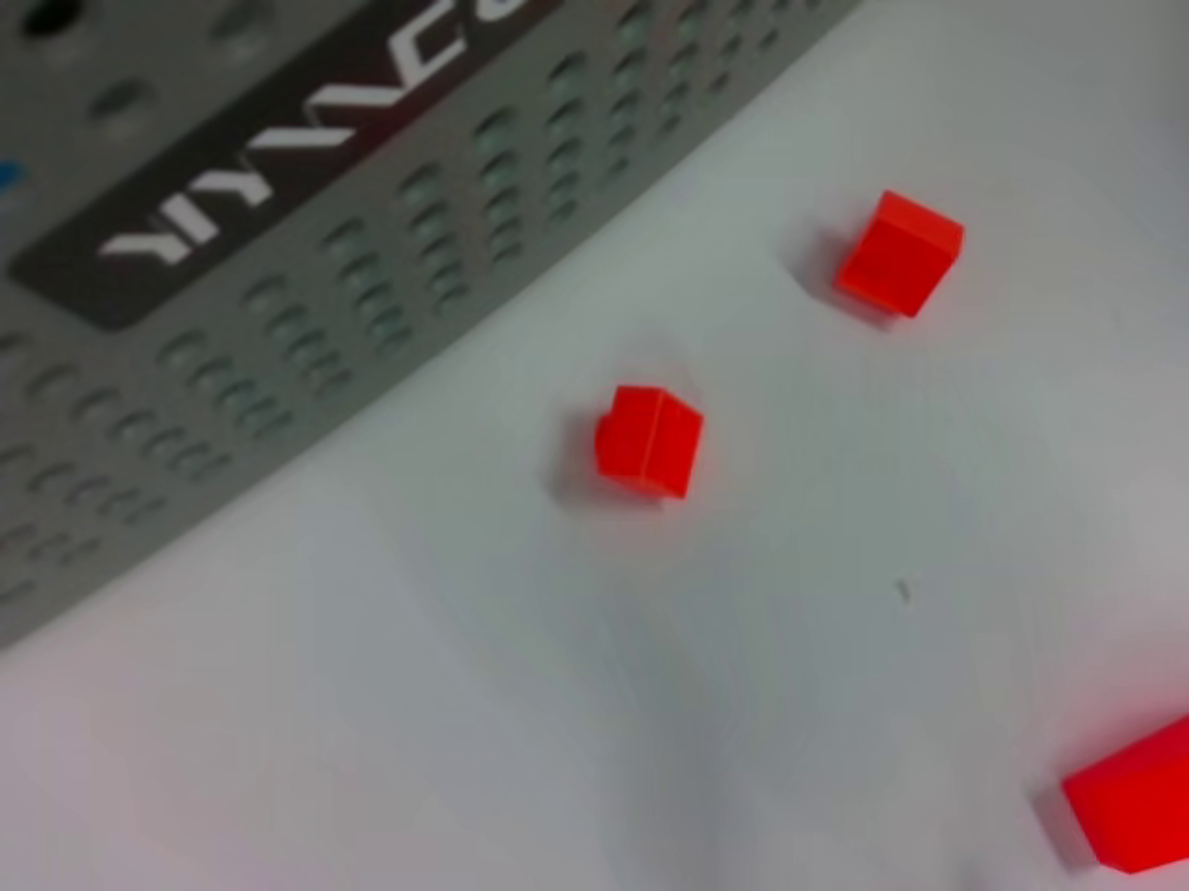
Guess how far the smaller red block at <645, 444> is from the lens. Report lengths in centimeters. 18.4 centimeters.
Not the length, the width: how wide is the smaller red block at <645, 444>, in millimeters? 18 millimeters.
